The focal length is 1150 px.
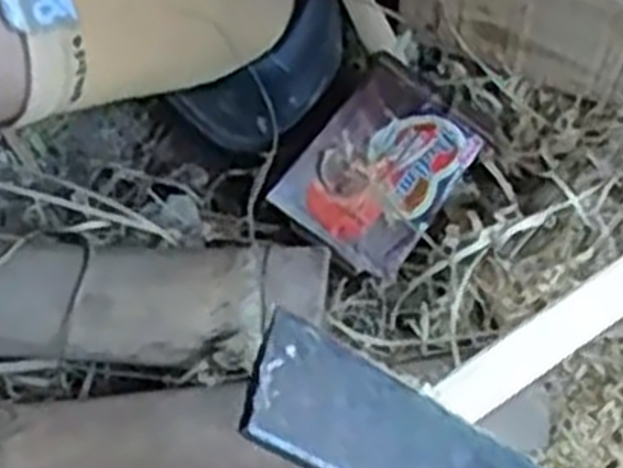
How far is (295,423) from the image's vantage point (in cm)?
24.8

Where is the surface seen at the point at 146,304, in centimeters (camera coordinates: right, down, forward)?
(-7.2, 3.1, 50.3)

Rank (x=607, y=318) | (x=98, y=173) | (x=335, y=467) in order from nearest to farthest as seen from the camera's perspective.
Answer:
(x=335, y=467) < (x=607, y=318) < (x=98, y=173)

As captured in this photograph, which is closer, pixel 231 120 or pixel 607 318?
pixel 607 318

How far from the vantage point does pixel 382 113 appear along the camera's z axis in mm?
530

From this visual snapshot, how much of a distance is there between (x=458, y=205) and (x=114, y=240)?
0.525 ft

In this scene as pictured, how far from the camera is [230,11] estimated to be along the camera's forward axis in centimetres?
49.2

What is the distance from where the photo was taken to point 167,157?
0.595 m

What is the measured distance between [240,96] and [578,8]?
160mm

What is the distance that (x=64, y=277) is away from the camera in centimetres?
49.8

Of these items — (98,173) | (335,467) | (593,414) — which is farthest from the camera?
(98,173)

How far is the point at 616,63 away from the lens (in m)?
0.506

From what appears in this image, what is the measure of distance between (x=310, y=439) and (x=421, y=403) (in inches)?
1.48

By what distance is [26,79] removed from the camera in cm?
44.5

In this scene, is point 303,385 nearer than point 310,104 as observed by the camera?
Yes

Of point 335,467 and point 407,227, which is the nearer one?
point 335,467

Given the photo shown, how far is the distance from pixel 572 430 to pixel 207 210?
199 mm

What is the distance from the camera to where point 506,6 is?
0.502 m

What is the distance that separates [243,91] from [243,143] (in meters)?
0.027

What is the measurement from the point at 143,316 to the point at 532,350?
0.249 m

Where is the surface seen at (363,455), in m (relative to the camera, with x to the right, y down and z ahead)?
(0.012, 0.050, 0.255)

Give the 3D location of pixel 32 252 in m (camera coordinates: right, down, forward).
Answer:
(-0.121, 0.008, 0.506)

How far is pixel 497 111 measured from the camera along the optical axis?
21.25 inches
